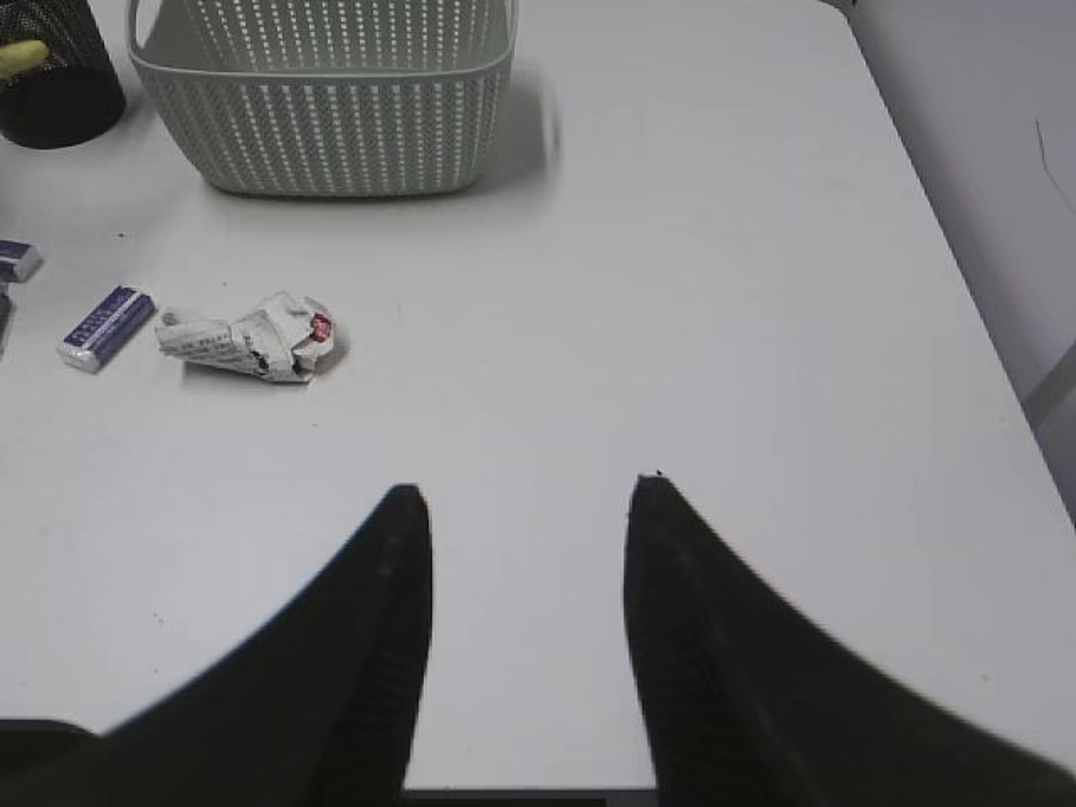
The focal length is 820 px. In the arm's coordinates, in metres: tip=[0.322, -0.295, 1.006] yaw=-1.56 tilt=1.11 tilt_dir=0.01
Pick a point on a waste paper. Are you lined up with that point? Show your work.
Waste paper: at (254, 337)
Spot straight below the gripper: below the picture
Offset right in the picture ≈ -0.132 m
Offset up in the picture ≈ 0.214 m
Picture right, in the arm's axes = (cos(yaw), sin(yaw)) = (cos(-1.56), sin(-1.56)) = (0.011, -1.000)
Picture up, in the arm's axes = (-sin(yaw), cos(yaw)) = (1.000, 0.011)
Move = offset right · picture right + offset up · picture up = -0.132 · (0.011, -1.000) + 0.214 · (1.000, 0.011) = (0.213, 0.134) m
Goal = tip + move = (0.322, -0.295) + (0.213, 0.134) = (0.535, -0.161) m
Length of the move = √(0.213² + 0.134²) = 0.252 m
Lined up (within 0.02 m)? 0.252 ≥ 0.02, so no
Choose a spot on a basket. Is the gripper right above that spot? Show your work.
Basket: at (323, 93)
Spot straight below the gripper: below the picture
Offset right in the picture ≈ -0.101 m
Offset up in the picture ≈ 0.327 m
Picture right, in the arm's axes = (cos(yaw), sin(yaw)) = (cos(-1.56), sin(-1.56)) = (0.011, -1.000)
Picture up, in the arm's axes = (-sin(yaw), cos(yaw)) = (1.000, 0.011)
Move = offset right · picture right + offset up · picture up = -0.101 · (0.011, -1.000) + 0.327 · (1.000, 0.011) = (0.326, 0.105) m
Goal = tip + move = (0.322, -0.295) + (0.326, 0.105) = (0.648, -0.190) m
Length of the move = √(0.326² + 0.105²) = 0.342 m
Lined up (within 0.02 m)? 0.342 ≥ 0.02, so no
